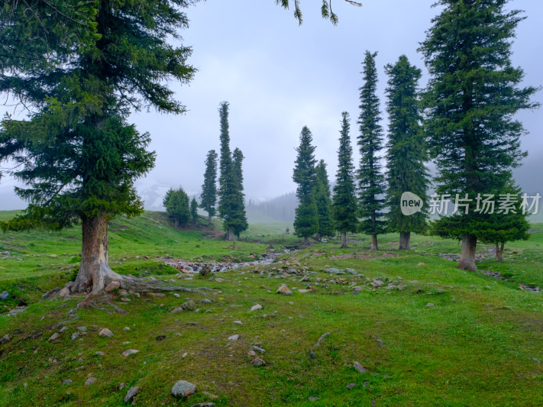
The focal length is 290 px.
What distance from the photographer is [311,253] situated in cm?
3209

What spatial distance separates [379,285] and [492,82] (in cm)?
1447

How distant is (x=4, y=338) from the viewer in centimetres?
707

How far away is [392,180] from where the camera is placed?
106 feet

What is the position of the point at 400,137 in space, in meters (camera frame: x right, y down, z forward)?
(14.12, -7.18, 32.33)

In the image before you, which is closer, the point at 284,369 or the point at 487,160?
the point at 284,369

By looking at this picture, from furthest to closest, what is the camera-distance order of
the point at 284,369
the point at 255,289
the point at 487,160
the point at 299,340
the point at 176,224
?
the point at 176,224 > the point at 487,160 > the point at 255,289 > the point at 299,340 > the point at 284,369

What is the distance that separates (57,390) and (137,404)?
183 centimetres

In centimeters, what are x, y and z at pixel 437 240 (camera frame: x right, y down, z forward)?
(2448, 557, 4377)

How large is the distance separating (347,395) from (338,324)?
2992 mm

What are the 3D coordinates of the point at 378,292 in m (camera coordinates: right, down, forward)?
(4.58, 3.81, 12.63)

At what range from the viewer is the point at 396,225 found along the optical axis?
3138 cm

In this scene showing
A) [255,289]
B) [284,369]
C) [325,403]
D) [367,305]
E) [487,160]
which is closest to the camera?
[325,403]

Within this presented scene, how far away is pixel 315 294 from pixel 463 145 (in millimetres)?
14924

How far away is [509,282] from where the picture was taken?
17311 millimetres

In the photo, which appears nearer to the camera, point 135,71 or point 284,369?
point 284,369

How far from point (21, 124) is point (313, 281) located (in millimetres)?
12694

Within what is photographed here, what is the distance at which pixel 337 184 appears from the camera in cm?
3880

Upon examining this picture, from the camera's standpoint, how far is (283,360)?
5.72m

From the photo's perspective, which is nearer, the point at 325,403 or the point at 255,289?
the point at 325,403

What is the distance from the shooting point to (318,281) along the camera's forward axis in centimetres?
1437

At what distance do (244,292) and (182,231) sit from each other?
2075 inches

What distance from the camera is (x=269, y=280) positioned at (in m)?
15.1
